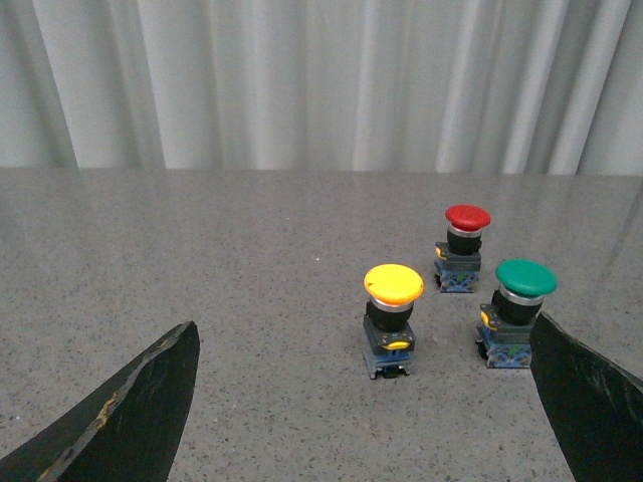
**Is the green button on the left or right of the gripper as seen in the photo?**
Right.

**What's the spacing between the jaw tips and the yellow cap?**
16.2 cm.

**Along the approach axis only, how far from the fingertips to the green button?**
14.6 cm.

